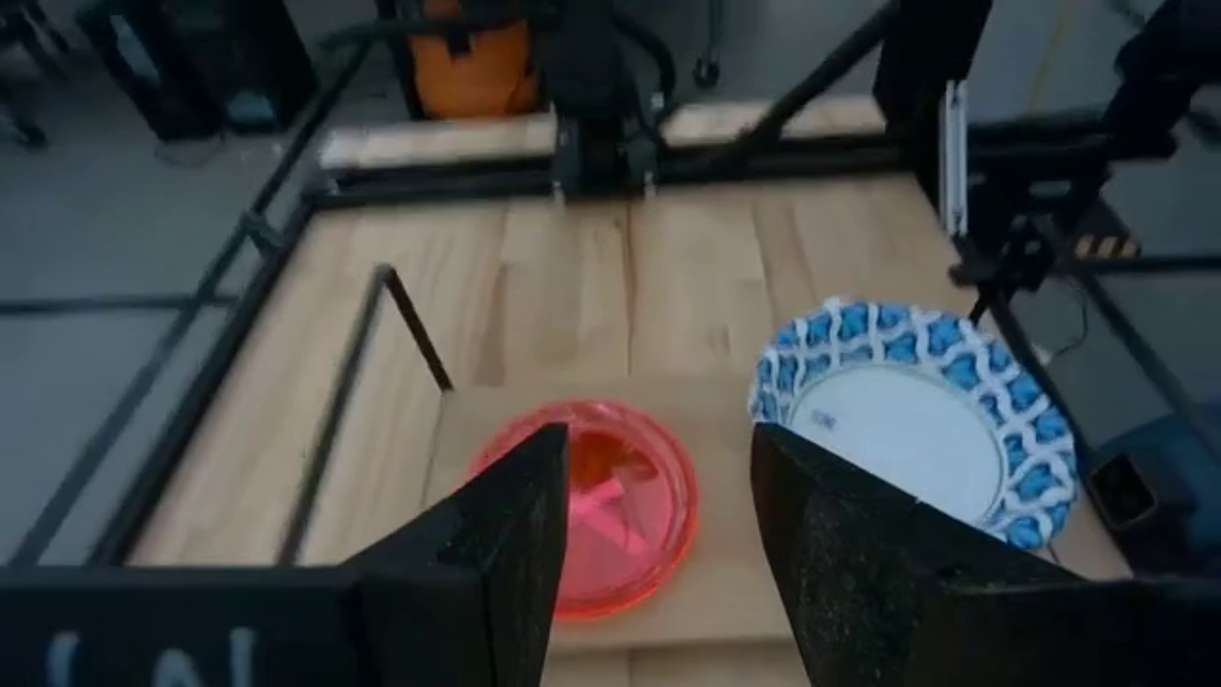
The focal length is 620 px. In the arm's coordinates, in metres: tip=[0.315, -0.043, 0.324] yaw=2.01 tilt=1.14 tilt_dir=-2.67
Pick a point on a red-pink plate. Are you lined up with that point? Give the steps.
Red-pink plate: at (594, 506)
Where the gripper would land if lowered straight down: below the image
Error right in the image ≈ -0.045 m
Error up in the image ≈ 0.157 m
Image right, in the arm's axes = (cos(yaw), sin(yaw)) = (cos(2.01), sin(2.01)) = (-0.425, 0.905)
Image up, in the arm's axes = (-sin(yaw), cos(yaw)) = (-0.905, -0.425)
Move = error right × image right + error up × image up = -0.045 × (-0.425, 0.905) + 0.157 × (-0.905, -0.425) = (-0.123, -0.107) m
New position = tip + move = (0.315, -0.043) + (-0.123, -0.107) = (0.192, -0.150) m
Length of the move = √((-0.123)² + (-0.107)²) = 0.163 m
Lined up (within 0.02 m)? 0.163 ≥ 0.02, so no
